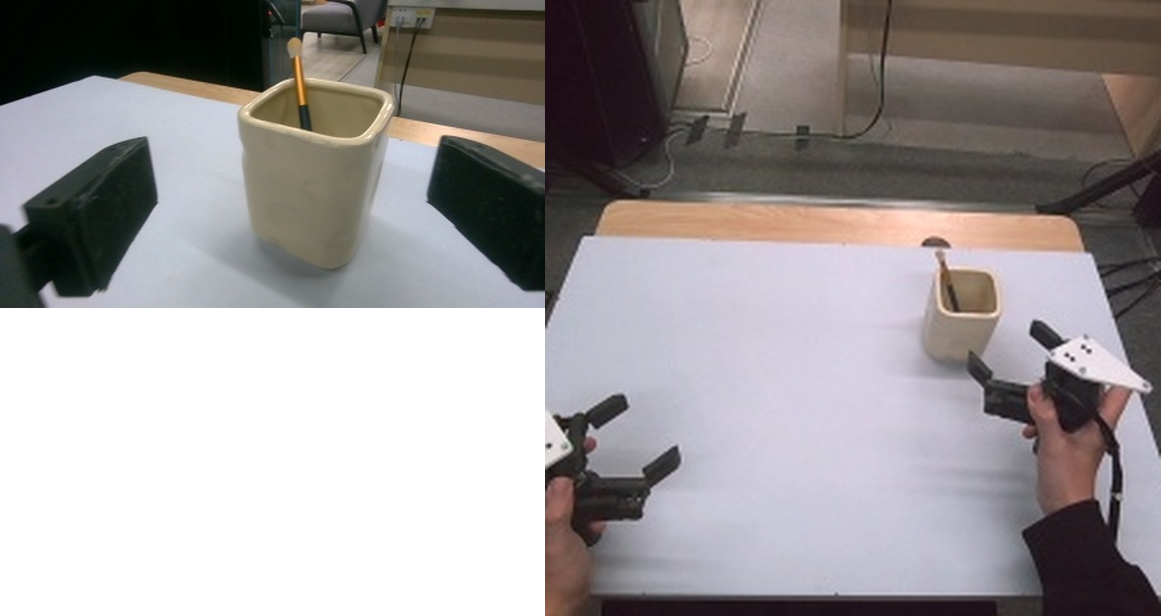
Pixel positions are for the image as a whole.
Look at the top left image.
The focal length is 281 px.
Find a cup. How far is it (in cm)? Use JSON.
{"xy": [315, 173], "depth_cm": 14.8}
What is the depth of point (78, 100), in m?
0.47
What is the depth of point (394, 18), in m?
1.28
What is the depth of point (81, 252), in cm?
5.6
